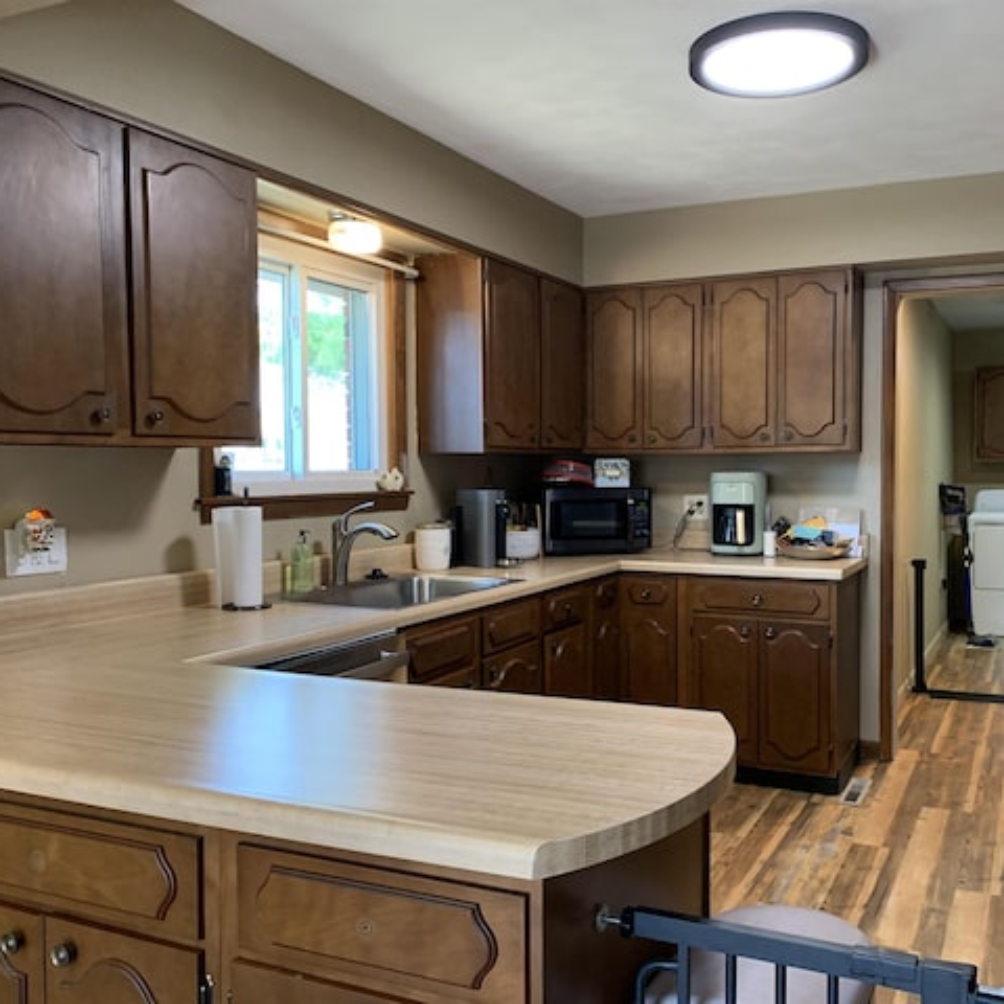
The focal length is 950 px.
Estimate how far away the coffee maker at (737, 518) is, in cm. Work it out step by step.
Edge pixels: (738, 471), (738, 555)
Physical size ≈ 37.0 cm
Size in the image = 555 − 471 = 84 px
Depth = focal length × physical size ÷ size in the image = 950 × 37.0 ÷ 84 = 418.5 cm
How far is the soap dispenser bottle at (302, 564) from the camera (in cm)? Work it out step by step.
Edge pixels: (303, 529), (302, 592)
Physical size ≈ 20.1 cm
Size in the image = √((303 − 302)² + (592 − 529)²) = 63 px
Depth = focal length × physical size ÷ size in the image = 950 × 20.1 ÷ 63 = 303.1 cm
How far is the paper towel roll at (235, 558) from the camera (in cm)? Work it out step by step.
Edge pixels: (236, 505), (239, 609)
Physical size ≈ 28.7 cm
Size in the image = √((239 − 236)² + (609 − 505)²) = 104 px
Depth = focal length × physical size ÷ size in the image = 950 × 28.7 ÷ 104 = 262.2 cm
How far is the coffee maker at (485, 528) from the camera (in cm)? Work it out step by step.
Edge pixels: (481, 488), (482, 568)
Physical size ≈ 31.8 cm
Size in the image = √((482 − 481)² + (568 − 488)²) = 80 px
Depth = focal length × physical size ÷ size in the image = 950 × 31.8 ÷ 80 = 377.6 cm
